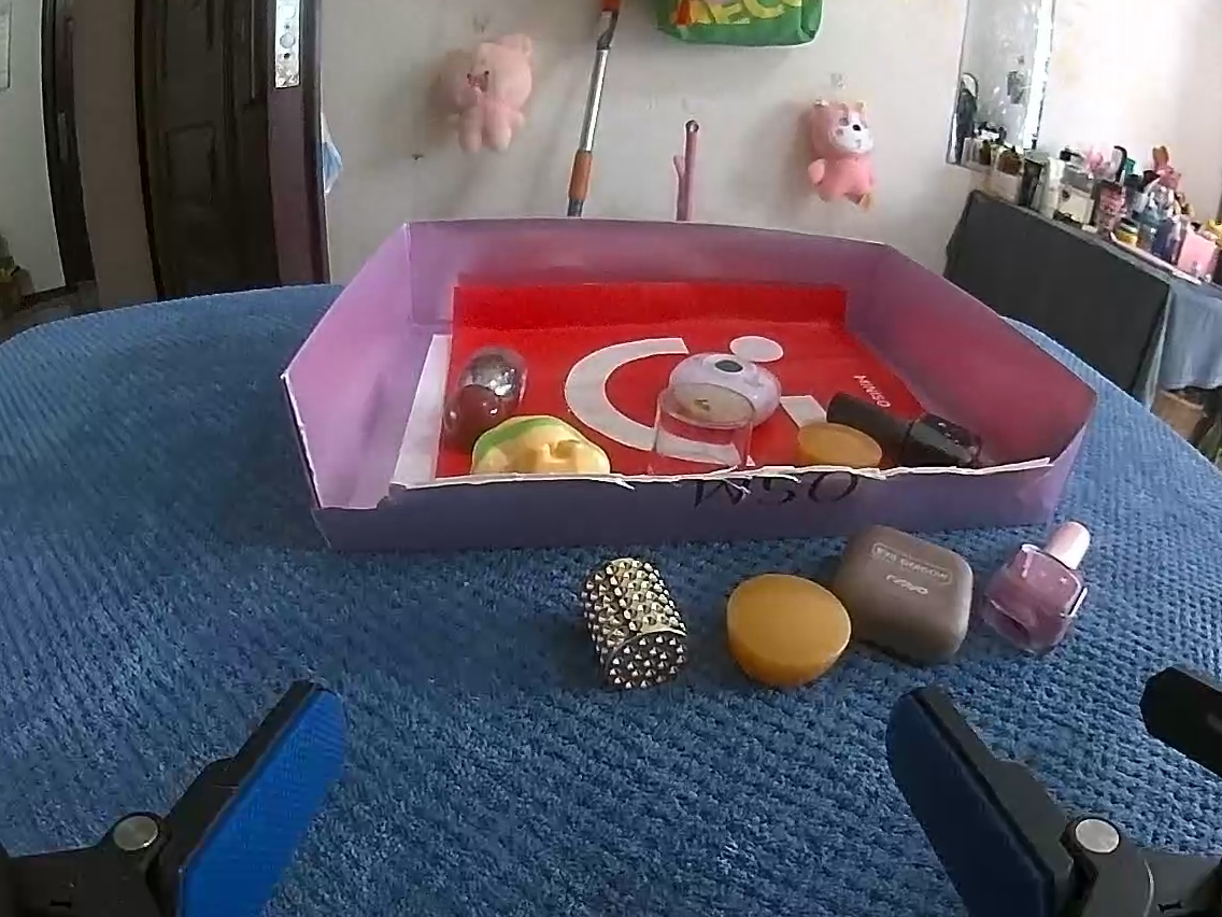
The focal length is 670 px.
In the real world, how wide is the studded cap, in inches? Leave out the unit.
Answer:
1.0
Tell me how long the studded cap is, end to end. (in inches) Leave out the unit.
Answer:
1.5
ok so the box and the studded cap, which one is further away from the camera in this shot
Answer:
box
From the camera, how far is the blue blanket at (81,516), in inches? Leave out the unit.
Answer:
8.9
